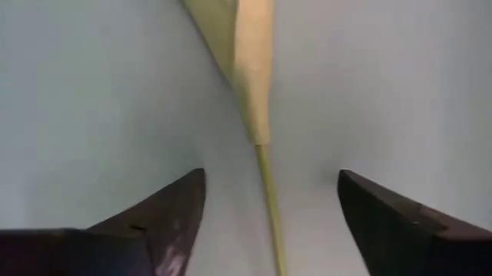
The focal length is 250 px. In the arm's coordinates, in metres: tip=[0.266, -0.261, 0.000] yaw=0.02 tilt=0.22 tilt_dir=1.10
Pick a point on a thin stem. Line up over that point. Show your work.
Thin stem: pixel (264, 176)
Going straight down, the gripper lands at: (272, 178)
Gap right in the image ≈ -0.004 m
Gap up in the image ≈ 0.001 m
Image right, in the arm's axes = (cos(yaw), sin(yaw)) = (cos(0.02), sin(0.02)) = (1.000, 0.020)
Image up, in the arm's axes = (-sin(yaw), cos(yaw)) = (-0.020, 1.000)
Move = gap right × image right + gap up × image up = -0.004 × (1.000, 0.020) + 0.001 × (-0.020, 1.000) = (-0.004, 0.001) m
Goal = tip + move = (0.266, -0.261) + (-0.004, 0.001) = (0.262, -0.260) m
Length of the move = √((-0.004)² + 0.001²) = 0.004 m
Already lined up (within 0.02 m)? 0.004 < 0.02, so yes
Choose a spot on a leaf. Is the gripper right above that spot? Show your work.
Leaf: pixel (250, 69)
Going straight down, the gripper lands at: (272, 178)
Gap right in the image ≈ -0.011 m
Gap up in the image ≈ 0.046 m
Image right, in the arm's axes = (cos(yaw), sin(yaw)) = (cos(0.02), sin(0.02)) = (1.000, 0.020)
Image up, in the arm's axes = (-sin(yaw), cos(yaw)) = (-0.020, 1.000)
Move = gap right × image right + gap up × image up = -0.011 × (1.000, 0.020) + 0.046 × (-0.020, 1.000) = (-0.012, 0.046) m
Goal = tip + move = (0.266, -0.261) + (-0.012, 0.046) = (0.254, -0.215) m
Length of the move = √((-0.012)² + 0.046²) = 0.048 m
Lined up (within 0.02 m)? 0.048 ≥ 0.02, so no
